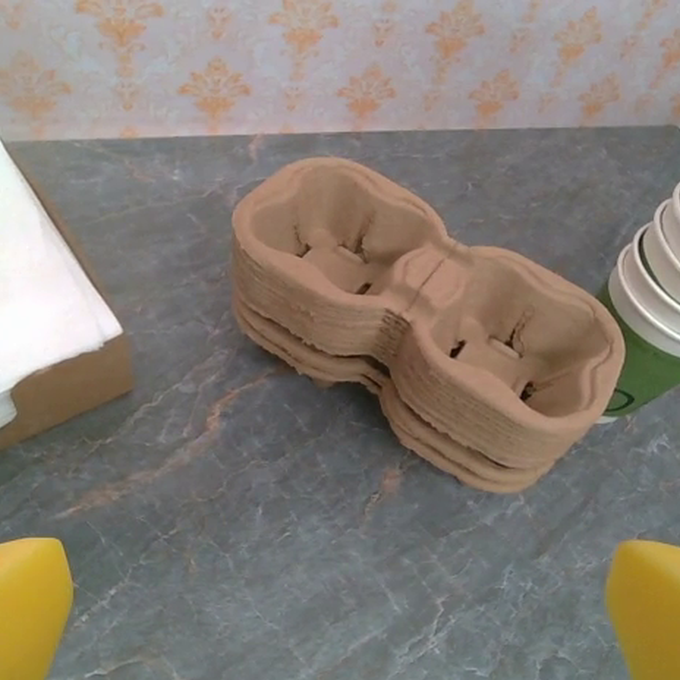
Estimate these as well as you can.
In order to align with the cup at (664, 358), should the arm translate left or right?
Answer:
Right
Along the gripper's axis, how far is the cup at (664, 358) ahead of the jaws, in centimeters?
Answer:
23.5 cm
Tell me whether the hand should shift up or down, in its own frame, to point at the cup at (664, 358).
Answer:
Down
